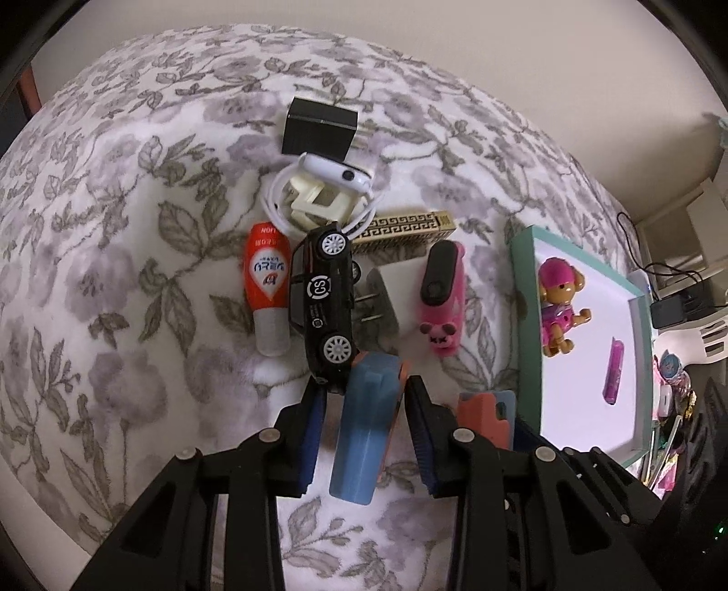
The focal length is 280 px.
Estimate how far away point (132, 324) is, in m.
0.129
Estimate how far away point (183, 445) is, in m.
0.121
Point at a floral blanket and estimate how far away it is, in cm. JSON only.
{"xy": [170, 177], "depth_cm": 15.7}
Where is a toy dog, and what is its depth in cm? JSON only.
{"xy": [559, 282], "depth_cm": 18.0}
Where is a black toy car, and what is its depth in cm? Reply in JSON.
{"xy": [324, 273], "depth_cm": 11.0}
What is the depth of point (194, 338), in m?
0.139
